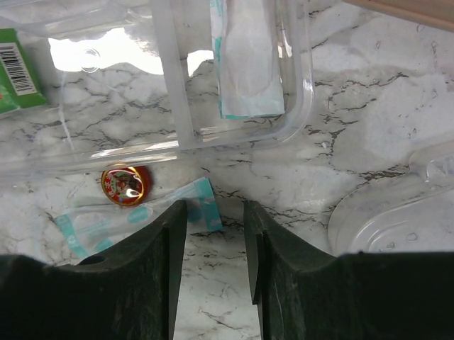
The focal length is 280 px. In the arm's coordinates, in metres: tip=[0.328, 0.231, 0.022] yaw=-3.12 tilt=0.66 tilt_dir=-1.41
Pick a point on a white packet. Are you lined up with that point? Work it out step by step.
White packet: pixel (250, 78)
Spot straight below the gripper: (216, 202)
Offset right in the image ≈ 0.017 m
Offset up in the image ≈ 0.065 m
Image right, in the arm's axes = (cos(yaw), sin(yaw)) = (cos(-3.12), sin(-3.12)) = (-1.000, -0.022)
Image up, in the arm's axes = (-sin(yaw), cos(yaw)) = (0.022, -1.000)
Move = offset right * image right + offset up * image up = 0.017 * (-1.000, -0.022) + 0.065 * (0.022, -1.000) = (-0.016, -0.065) m
Goal = tip + move = (0.328, 0.231) + (-0.016, -0.065) = (0.312, 0.166) m
Length of the move = sqrt((-0.016)^2 + (-0.065)^2) = 0.067 m
Lined up (within 0.02 m)? 0.067 >= 0.02, so no
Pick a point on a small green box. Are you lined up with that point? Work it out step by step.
Small green box: pixel (21, 92)
Spot straight below the gripper: (216, 202)
Offset right in the image ≈ -0.087 m
Offset up in the image ≈ 0.058 m
Image right, in the arm's axes = (cos(yaw), sin(yaw)) = (cos(-3.12), sin(-3.12)) = (-1.000, -0.022)
Image up, in the arm's axes = (-sin(yaw), cos(yaw)) = (0.022, -1.000)
Move = offset right * image right + offset up * image up = -0.087 * (-1.000, -0.022) + 0.058 * (0.022, -1.000) = (0.088, -0.056) m
Goal = tip + move = (0.328, 0.231) + (0.088, -0.056) = (0.416, 0.175) m
Length of the move = sqrt(0.088^2 + (-0.056)^2) = 0.104 m
Lined up (within 0.02 m)? 0.104 >= 0.02, so no
